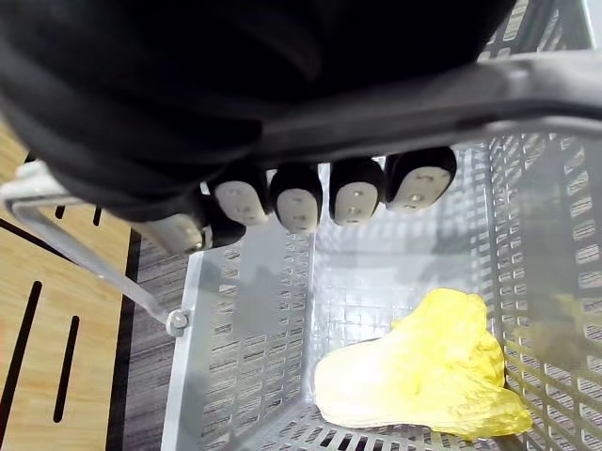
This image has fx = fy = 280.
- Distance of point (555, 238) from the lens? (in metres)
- It's roughly 0.169 metres from the lens.
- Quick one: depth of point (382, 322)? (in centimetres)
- 31.7 centimetres or so.
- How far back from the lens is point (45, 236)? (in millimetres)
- Its depth is about 125 millimetres.
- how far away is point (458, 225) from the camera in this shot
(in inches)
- Roughly 12.1 inches.
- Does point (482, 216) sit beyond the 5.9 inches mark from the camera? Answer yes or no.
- Yes.
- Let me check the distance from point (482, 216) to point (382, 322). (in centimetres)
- Close to 15.4 centimetres.
